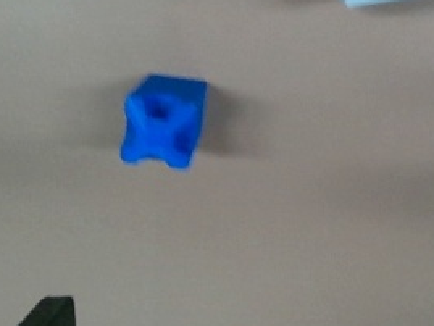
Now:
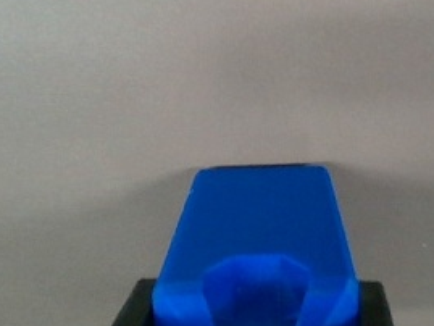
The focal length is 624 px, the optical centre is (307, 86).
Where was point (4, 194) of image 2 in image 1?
[59, 69]
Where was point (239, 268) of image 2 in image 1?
[155, 96]
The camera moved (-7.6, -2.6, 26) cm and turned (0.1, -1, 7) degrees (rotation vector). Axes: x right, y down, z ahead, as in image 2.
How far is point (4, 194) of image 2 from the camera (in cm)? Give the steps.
Same point in image 1: (59, 69)
Lens distortion: small
With the camera's turn undone = (59, 69) rotated by (-0.1, 1, -7) degrees = (71, 100)
Shift in y = 100 - 194 = -94 px
Pixels from centre = 100 - 86 = 14 px
Depth = (focal length * move down - pixels from centre * move ahead) / shift = (624 * (-2.6) - 14 * 26) / (-94) = (-1622.4 - 364) / (-94) = -1986.4 / (-94) = 21.1 cm
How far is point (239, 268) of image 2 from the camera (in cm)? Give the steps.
Same point in image 1: (155, 96)
Lens distortion: small
With the camera's turn undone = (155, 96) rotated by (-0.1, 1, -7) degrees = (169, 115)
Shift in y = 115 - 268 = -153 px
Pixels from centre = 115 - 86 = 29 px
Depth = (focal length * move down - pixels from centre * move ahead) / shift = (624 * (-2.6) - 29 * 26) / (-153) = (-1622.4 - 754) / (-153) = -2376.4 / (-153) = 15.5 cm
